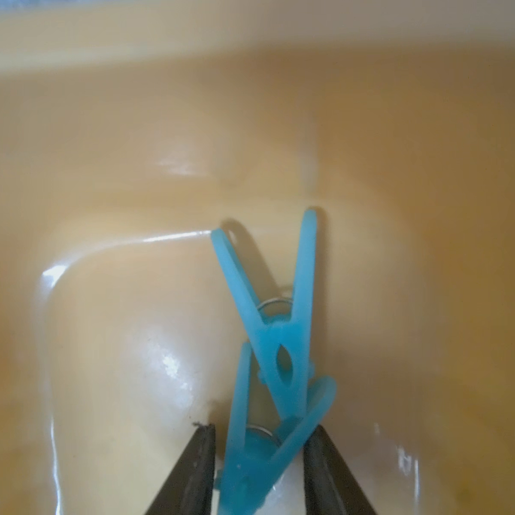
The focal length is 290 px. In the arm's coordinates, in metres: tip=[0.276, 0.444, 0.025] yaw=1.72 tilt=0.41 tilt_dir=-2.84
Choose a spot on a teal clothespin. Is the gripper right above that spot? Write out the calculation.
Teal clothespin: at (250, 463)
Going straight down, the gripper lands at: (260, 438)
Offset right in the image ≈ -0.002 m
Offset up in the image ≈ 0.000 m
Image right, in the arm's axes = (cos(yaw), sin(yaw)) = (cos(1.72), sin(1.72)) = (-0.149, 0.989)
Image up, in the arm's axes = (-sin(yaw), cos(yaw)) = (-0.989, -0.149)
Move = offset right * image right + offset up * image up = -0.002 * (-0.149, 0.989) + 0.000 * (-0.989, -0.149) = (0.000, -0.002) m
New position = tip + move = (0.276, 0.444) + (0.000, -0.002) = (0.276, 0.442) m
Length of the move = sqrt(0.000^2 + (-0.002)^2) = 0.002 m
Lined up (within 0.02 m)? 0.002 < 0.02, so yes
